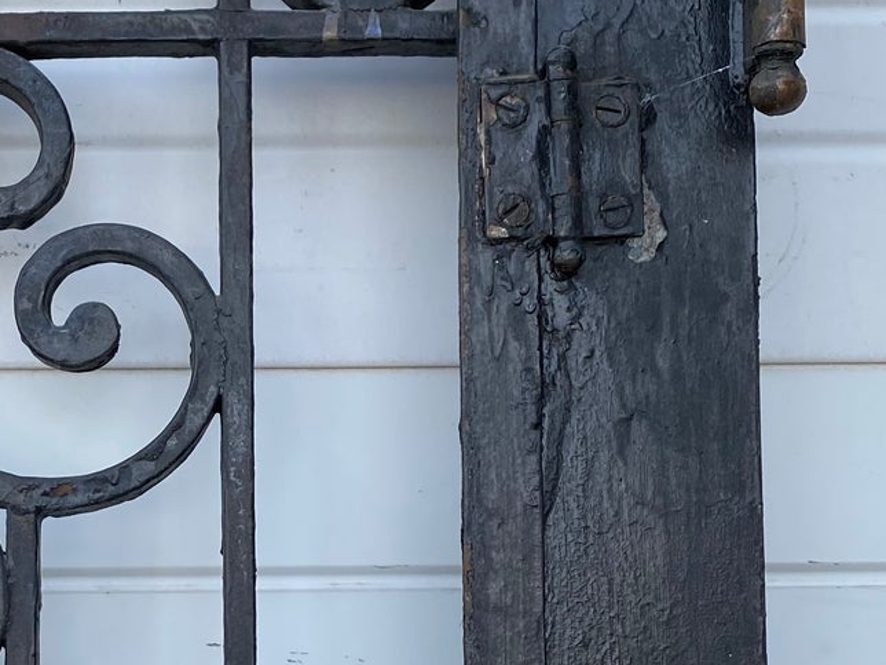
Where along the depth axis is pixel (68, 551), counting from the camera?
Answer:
I'd say 0.750 meters.
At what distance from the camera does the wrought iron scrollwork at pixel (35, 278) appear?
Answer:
The depth is 0.699 meters.
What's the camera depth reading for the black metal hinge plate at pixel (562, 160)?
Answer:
0.689 meters, roughly.
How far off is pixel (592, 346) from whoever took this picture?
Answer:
That's 0.689 meters.
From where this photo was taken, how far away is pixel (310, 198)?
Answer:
Around 0.751 meters.
